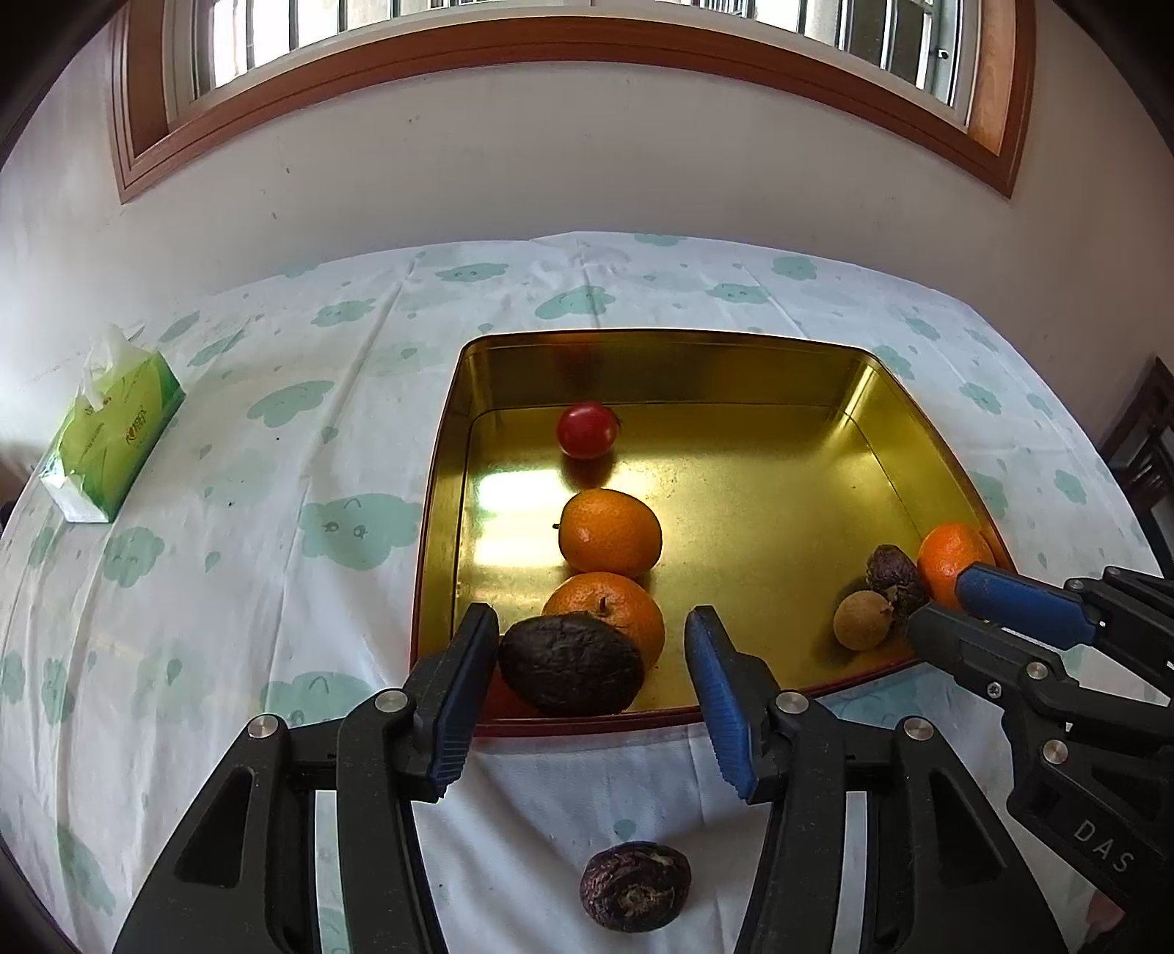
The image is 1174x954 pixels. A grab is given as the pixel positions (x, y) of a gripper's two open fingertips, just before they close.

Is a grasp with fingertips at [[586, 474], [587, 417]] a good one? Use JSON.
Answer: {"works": true}

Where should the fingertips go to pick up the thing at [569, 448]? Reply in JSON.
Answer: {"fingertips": [[525, 436], [649, 447]]}

